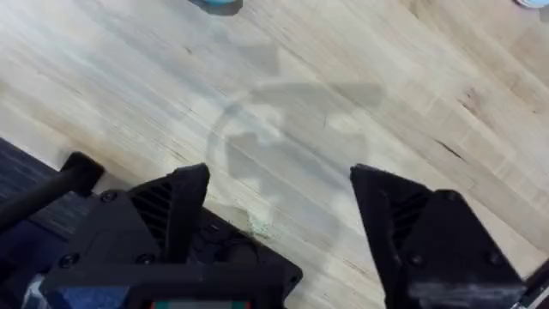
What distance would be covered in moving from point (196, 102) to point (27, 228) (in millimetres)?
291

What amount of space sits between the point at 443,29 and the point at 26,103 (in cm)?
55.2

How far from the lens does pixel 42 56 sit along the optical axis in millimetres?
392

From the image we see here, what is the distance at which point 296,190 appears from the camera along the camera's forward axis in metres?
0.453

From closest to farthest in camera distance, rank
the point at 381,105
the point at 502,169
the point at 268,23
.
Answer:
the point at 268,23 → the point at 381,105 → the point at 502,169

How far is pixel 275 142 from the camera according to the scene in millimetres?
435

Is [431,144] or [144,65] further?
[431,144]

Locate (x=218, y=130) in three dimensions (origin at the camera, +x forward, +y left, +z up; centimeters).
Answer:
(42.7, 8.2, 2.6)

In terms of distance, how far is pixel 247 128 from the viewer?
0.428 meters

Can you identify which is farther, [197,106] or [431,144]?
[431,144]

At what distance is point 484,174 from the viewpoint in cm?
46.5

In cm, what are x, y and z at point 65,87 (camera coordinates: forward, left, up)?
(40.2, 27.3, 8.1)

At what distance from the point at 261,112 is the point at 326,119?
0.090m

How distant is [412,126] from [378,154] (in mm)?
60

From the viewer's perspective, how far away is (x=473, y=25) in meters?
0.416

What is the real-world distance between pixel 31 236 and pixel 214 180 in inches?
10.36

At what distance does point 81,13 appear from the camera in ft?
1.260

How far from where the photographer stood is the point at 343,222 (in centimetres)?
46.8

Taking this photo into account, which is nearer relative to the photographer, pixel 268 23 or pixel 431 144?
pixel 268 23

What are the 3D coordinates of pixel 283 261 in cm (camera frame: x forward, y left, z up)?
(47.2, -0.8, -16.7)

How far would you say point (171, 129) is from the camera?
423 mm

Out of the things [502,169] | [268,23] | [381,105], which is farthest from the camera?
[502,169]

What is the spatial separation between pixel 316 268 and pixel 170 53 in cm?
37.2
